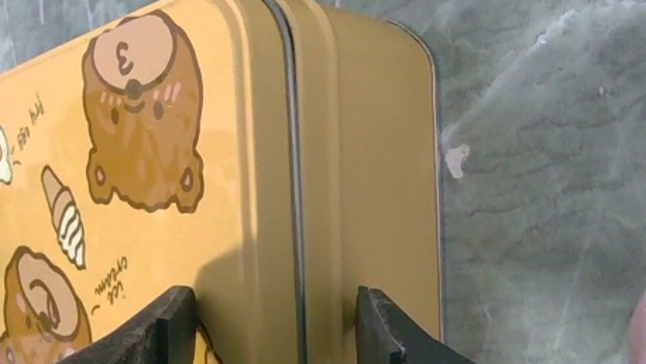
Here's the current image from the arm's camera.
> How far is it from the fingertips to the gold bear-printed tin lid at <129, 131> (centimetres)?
around 6.2 cm
